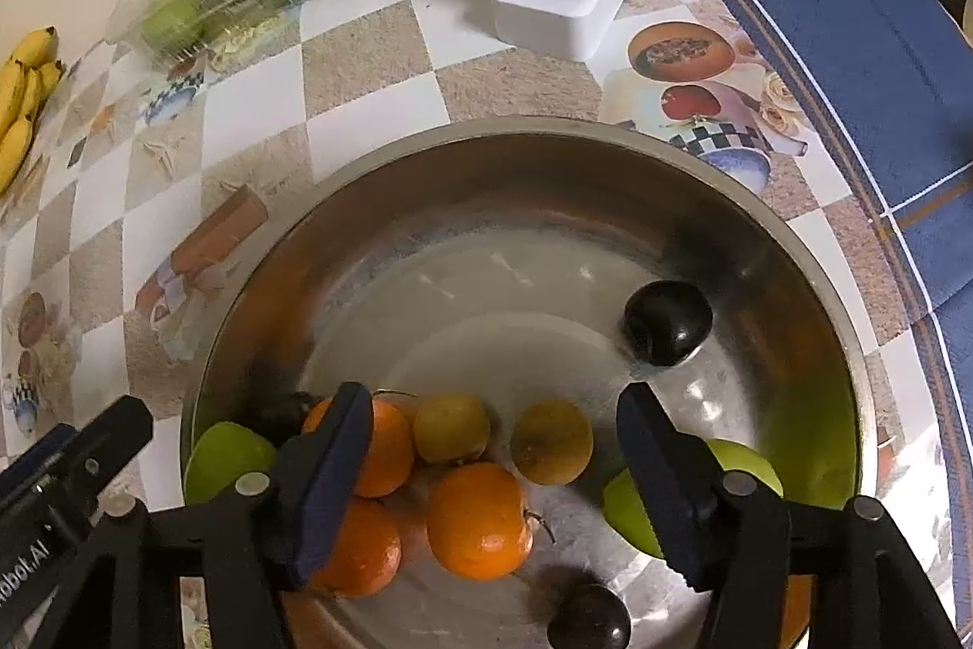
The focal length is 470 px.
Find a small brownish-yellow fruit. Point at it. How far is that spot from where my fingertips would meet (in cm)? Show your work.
Where the fingertips would meet: at (495, 400), depth ≈ 12.9 cm
Small brownish-yellow fruit: at (551, 441), depth ≈ 12.8 cm
Forward = object depth - fingertip depth = 12.8 - 12.9 = -0.1 cm
Right of the fingertips ≈ 1.6 cm
Down from the fingertips ≈ 1.2 cm
Distance = √(forward² + right² + down²) = √((-0.1)² + 1.6² + 1.2²) = 2.0 cm
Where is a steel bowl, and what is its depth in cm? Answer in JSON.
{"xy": [478, 259], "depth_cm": 16.9}
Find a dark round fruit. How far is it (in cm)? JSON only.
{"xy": [667, 319], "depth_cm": 13.4}
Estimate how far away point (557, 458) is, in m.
0.13
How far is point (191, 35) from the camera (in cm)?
23.0
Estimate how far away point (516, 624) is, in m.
0.13
